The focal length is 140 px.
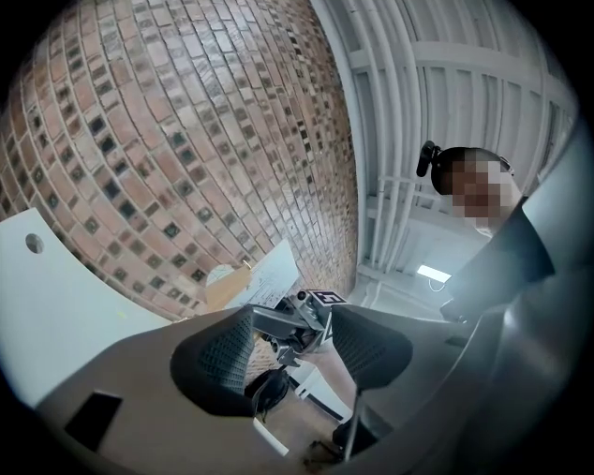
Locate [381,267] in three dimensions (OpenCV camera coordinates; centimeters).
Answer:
(144.9, 51.7, 219.0)

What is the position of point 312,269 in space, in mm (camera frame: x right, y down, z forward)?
(127, 263, 1142)

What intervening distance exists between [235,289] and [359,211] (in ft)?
5.397

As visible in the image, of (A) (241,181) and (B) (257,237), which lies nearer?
(A) (241,181)

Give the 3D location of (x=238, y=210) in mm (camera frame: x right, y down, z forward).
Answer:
(-230, -107, 525)

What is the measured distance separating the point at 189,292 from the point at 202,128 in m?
0.596

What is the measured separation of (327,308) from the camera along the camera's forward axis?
21.0 centimetres

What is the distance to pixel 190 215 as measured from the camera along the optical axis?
0.397 m

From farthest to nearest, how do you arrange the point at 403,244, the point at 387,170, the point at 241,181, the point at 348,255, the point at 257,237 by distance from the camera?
the point at 403,244 > the point at 348,255 > the point at 387,170 > the point at 257,237 > the point at 241,181

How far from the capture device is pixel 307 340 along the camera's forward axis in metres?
0.202

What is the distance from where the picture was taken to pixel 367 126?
50.57 inches

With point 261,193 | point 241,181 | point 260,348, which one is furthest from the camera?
point 260,348

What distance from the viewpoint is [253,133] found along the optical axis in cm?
45.4

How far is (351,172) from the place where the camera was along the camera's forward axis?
1147 millimetres

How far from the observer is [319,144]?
74.2 cm

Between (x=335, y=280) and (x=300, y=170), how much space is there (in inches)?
57.41

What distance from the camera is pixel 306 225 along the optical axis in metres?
0.890

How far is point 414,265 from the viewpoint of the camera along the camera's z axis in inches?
84.71

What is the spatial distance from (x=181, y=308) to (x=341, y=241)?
54.21 inches

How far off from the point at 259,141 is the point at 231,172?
0.559ft

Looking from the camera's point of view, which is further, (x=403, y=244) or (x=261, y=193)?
(x=403, y=244)

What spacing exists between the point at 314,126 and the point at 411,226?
166.0 centimetres

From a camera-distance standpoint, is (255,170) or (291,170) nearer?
(255,170)
